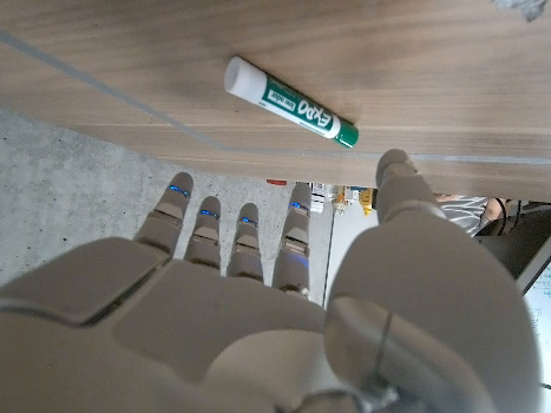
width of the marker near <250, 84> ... 18 mm
